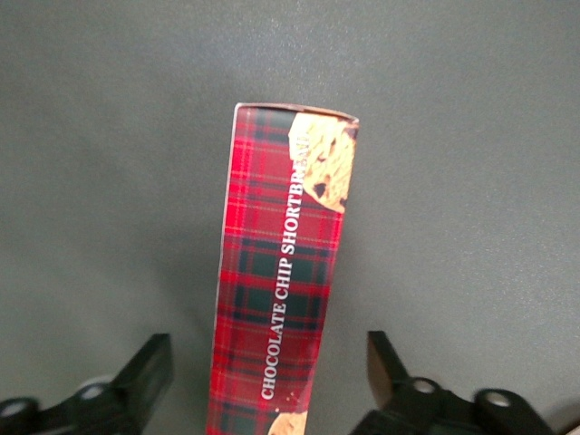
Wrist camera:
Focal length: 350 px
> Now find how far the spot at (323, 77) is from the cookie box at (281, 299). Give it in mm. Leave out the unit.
125
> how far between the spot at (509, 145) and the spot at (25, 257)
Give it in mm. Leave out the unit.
280
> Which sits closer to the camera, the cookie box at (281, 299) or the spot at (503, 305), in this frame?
cookie box at (281, 299)
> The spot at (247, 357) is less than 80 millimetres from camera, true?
no
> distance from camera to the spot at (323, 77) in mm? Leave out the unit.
185
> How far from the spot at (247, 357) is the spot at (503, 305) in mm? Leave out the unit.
164
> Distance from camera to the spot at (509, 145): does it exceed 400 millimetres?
no
